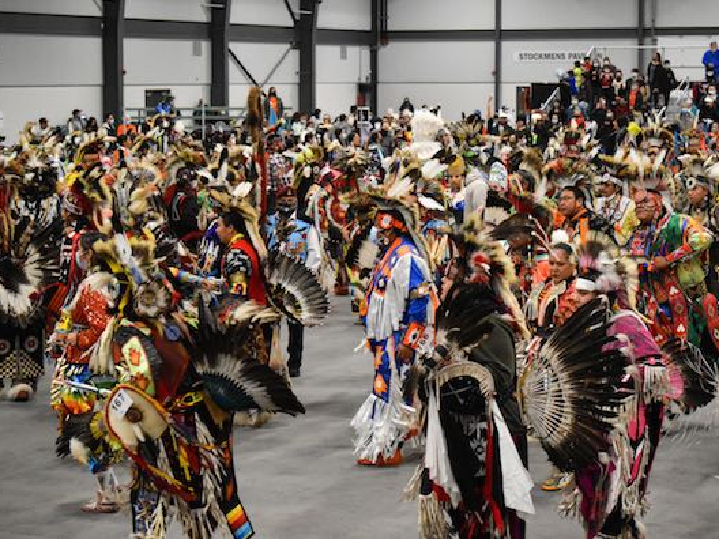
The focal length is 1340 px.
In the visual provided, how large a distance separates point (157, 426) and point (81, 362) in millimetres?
1872

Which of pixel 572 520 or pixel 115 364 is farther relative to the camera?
pixel 572 520

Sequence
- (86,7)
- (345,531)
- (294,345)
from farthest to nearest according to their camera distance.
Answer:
(86,7) > (294,345) > (345,531)

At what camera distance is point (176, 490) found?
4971 millimetres

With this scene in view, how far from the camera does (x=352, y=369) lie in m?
10.0

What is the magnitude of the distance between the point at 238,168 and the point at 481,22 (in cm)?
2367

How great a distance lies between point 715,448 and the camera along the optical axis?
25.0 ft

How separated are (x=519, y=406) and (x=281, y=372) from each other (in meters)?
3.78

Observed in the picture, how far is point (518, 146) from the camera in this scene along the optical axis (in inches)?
579

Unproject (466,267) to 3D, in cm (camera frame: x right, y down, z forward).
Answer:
(38, -1, 481)

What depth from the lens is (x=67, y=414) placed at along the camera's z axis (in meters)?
6.88

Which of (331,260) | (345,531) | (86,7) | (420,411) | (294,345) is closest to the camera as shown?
(420,411)

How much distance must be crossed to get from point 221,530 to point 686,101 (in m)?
19.9

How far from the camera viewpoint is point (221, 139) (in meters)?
17.0

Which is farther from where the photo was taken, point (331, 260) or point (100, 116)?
point (100, 116)

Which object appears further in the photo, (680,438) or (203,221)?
(203,221)

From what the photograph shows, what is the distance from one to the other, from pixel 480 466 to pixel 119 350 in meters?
1.39

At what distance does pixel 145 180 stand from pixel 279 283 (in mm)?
3826

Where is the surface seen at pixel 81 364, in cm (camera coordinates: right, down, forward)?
(-137, 46, 661)

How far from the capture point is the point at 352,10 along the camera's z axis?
3277cm

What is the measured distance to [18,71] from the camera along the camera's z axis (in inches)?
932

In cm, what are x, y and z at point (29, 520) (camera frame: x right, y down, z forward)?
(-158, 120, 644)

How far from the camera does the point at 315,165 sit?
11501 millimetres
